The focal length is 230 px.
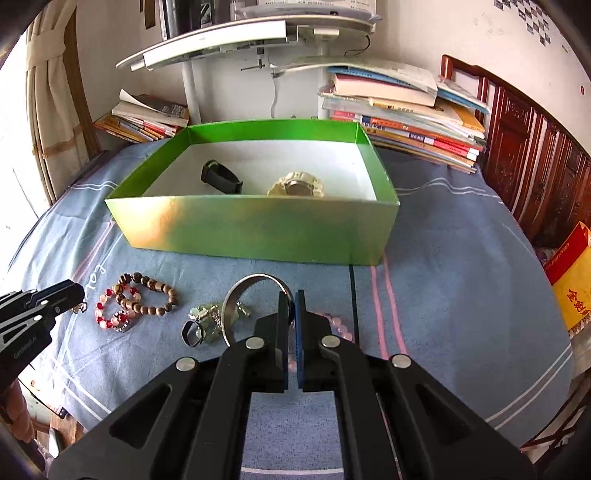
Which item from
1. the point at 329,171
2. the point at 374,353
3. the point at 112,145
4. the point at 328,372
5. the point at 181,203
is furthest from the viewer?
the point at 112,145

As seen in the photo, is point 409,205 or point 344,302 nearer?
point 344,302

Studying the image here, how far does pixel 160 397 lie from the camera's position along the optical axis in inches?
1.87

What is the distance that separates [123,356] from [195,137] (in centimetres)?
33.1

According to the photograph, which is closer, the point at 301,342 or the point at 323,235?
the point at 301,342

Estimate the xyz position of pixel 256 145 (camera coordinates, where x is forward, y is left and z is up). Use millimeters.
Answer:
(334, 57, 149)

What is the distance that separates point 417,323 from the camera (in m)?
0.162

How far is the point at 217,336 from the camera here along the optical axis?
0.532ft

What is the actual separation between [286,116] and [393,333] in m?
0.607

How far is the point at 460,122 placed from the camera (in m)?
0.281

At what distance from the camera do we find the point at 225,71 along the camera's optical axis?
48.3 cm

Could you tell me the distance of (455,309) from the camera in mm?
165

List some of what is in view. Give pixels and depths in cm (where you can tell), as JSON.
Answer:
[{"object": "green box", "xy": [258, 229], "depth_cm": 18.4}, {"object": "cream watch", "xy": [297, 184], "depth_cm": 24.6}, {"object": "pink bead bracelet", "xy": [340, 328]}, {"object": "dark wooden headboard", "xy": [535, 166]}, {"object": "wooden bead bracelet", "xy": [147, 295]}, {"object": "black watch", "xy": [219, 177], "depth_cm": 28.2}]

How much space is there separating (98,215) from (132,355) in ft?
0.892

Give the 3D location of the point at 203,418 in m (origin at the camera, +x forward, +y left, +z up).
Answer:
(0.039, 0.022, -0.044)

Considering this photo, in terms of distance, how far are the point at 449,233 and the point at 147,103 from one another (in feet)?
2.431

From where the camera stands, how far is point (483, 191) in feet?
0.988

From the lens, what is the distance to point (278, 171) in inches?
12.88
